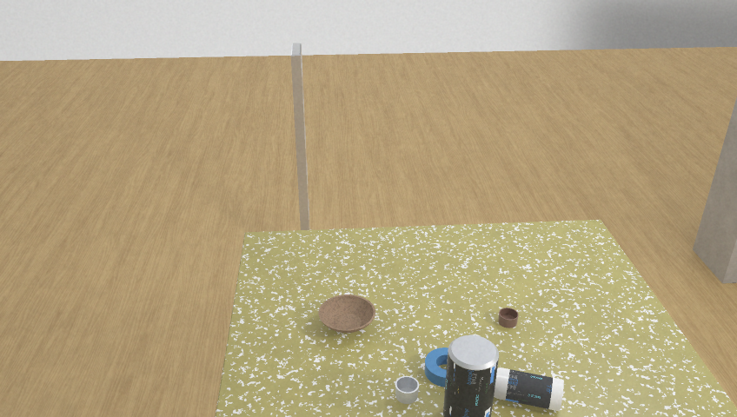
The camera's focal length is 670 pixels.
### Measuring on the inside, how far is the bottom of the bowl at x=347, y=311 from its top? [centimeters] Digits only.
2.1

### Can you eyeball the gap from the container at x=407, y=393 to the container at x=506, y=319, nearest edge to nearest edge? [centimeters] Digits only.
20.8

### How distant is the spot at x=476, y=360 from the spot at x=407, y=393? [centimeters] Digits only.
13.8

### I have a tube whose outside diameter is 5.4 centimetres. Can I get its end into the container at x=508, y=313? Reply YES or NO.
NO

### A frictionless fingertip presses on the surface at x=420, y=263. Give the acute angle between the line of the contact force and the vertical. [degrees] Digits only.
0

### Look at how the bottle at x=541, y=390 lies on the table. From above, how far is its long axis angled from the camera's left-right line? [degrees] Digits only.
16

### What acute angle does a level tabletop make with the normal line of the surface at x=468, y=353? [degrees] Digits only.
90

